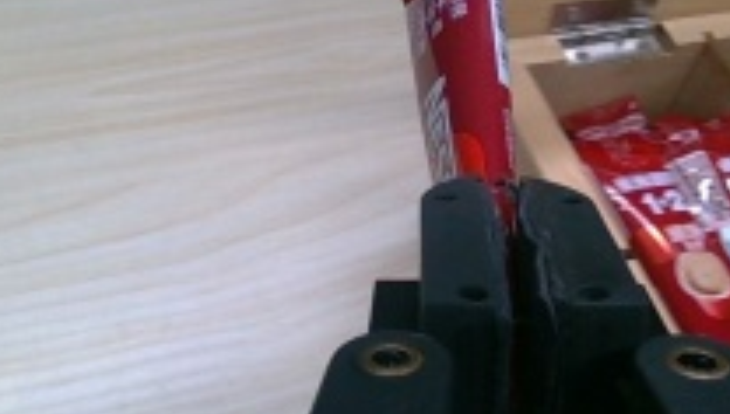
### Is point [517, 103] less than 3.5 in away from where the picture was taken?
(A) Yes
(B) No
B

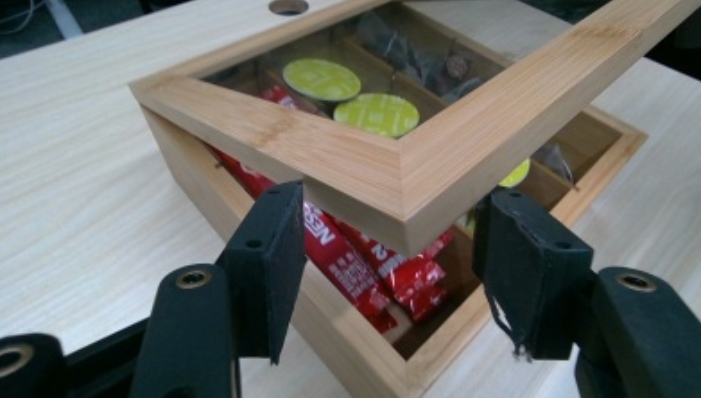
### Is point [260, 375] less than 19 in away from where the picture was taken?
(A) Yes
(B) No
A

